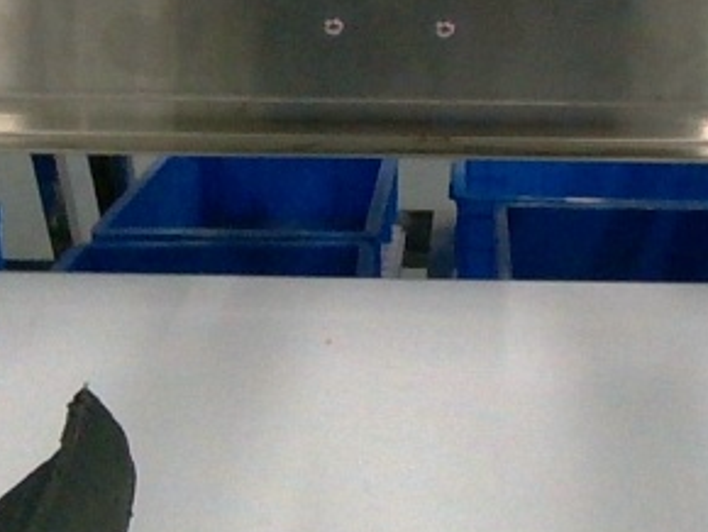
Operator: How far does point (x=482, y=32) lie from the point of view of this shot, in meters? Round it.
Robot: I'd estimate 0.51 meters.
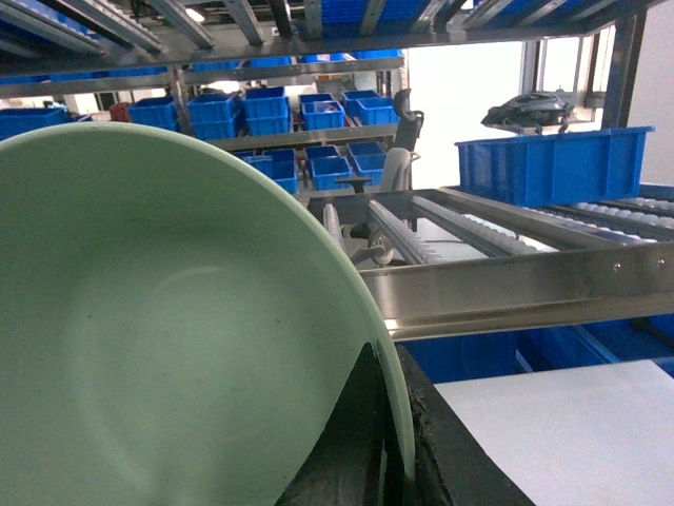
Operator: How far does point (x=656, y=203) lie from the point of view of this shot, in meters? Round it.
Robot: I'd estimate 1.00 meters.
